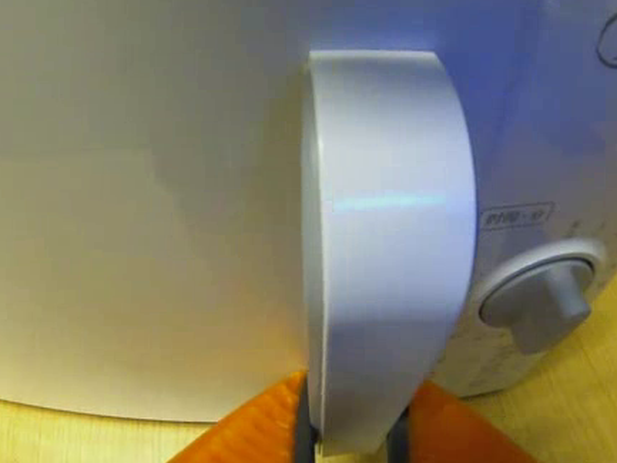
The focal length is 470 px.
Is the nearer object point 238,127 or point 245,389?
point 238,127

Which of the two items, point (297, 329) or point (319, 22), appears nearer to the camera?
point (319, 22)

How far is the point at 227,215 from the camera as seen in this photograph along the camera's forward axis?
3.77 inches

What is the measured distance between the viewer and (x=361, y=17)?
2.50 inches

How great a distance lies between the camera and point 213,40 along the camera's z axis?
2.60 inches

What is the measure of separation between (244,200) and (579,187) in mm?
77

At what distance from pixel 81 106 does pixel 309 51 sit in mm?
43

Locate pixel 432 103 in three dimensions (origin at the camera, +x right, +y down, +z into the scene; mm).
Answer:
(18, -21, 62)

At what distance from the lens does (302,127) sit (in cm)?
7.7

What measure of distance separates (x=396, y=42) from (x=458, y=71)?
13 millimetres

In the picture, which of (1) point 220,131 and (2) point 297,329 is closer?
(1) point 220,131

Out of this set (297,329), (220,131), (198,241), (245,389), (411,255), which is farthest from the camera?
(245,389)

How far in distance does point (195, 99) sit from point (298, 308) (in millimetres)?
72

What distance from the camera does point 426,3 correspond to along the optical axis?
6.1cm

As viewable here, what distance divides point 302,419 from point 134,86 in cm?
10.3

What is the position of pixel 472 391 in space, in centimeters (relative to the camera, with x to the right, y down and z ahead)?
(7.9, 9.3, 20.6)

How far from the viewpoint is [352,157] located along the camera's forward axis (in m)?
0.06

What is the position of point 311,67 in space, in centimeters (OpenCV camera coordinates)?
(0.0, -2.9, 6.7)

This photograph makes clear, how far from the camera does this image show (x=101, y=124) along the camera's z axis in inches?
3.05

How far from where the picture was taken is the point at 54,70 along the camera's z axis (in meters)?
0.07

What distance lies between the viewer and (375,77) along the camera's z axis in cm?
6.4

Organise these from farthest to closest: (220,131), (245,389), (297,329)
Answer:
(245,389), (297,329), (220,131)

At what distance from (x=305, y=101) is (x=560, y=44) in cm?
4.8
